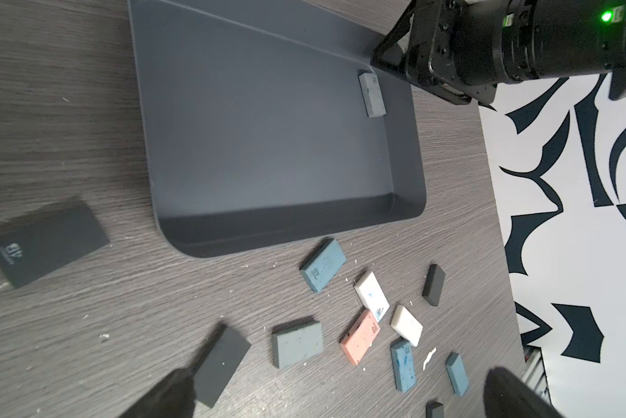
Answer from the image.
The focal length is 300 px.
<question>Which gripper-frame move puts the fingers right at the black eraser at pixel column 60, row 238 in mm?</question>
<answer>153 left, 1 up, 84 forward</answer>
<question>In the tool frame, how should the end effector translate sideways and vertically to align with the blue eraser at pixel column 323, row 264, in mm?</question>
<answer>9 left, 77 down</answer>
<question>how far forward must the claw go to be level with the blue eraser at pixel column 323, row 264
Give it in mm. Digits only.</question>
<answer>170</answer>
